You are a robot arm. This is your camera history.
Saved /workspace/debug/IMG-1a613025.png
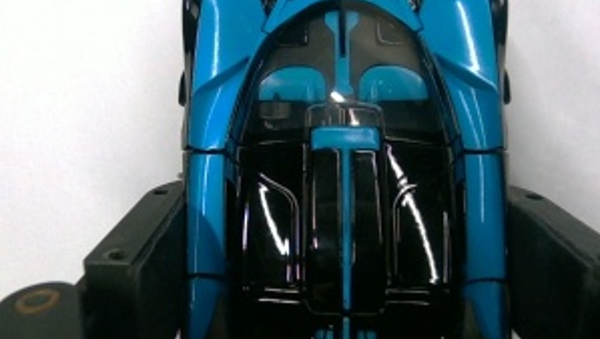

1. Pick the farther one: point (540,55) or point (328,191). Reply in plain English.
Point (540,55) is further away.
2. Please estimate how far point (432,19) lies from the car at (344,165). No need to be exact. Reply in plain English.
It comes to 3 cm.
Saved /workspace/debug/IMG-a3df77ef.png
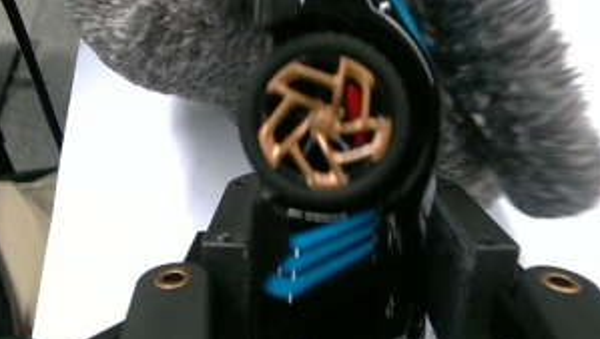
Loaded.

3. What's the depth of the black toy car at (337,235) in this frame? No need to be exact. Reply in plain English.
Maybe 7 cm.
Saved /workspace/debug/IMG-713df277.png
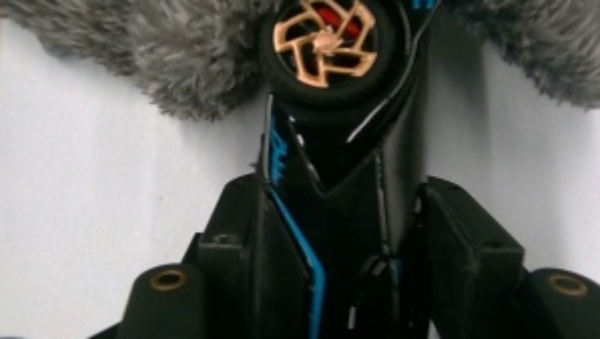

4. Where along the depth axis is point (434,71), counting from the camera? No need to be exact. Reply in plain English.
Around 14 cm.
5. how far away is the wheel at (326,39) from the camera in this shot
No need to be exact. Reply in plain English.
Depth: 6 cm.
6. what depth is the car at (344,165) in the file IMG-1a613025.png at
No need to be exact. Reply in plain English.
Approximately 8 cm.
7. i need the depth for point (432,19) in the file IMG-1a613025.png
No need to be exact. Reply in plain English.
That's 8 cm.
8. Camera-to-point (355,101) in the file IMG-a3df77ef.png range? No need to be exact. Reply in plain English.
Roughly 7 cm from the viewpoint.
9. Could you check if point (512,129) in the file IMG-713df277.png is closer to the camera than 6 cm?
Nope.
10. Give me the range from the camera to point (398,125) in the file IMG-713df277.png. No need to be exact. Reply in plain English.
Looks like 6 cm.
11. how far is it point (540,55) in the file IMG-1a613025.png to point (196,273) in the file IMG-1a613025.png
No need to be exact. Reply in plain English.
The distance is about 12 cm.
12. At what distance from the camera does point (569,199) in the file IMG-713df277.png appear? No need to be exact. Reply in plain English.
The camera is 13 cm from point (569,199) in the file IMG-713df277.png.
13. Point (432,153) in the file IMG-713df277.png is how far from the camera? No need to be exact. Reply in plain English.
14 cm, roughly.
